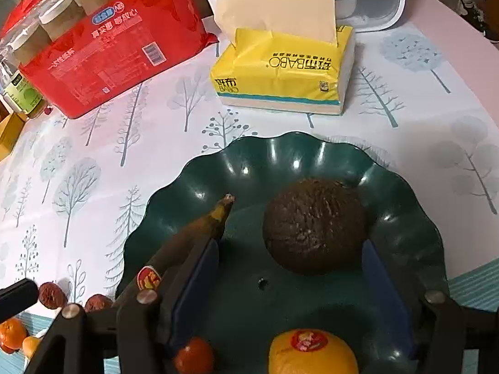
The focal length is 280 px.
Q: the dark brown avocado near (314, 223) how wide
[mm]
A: About 63 mm.
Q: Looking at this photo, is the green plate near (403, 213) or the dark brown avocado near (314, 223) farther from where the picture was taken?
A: The green plate, I'd say.
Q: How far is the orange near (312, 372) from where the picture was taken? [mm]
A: Looks like 112 mm.
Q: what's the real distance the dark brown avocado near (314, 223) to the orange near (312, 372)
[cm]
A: They're about 8.1 cm apart.
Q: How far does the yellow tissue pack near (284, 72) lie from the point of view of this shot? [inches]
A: 9.4 in from the camera.
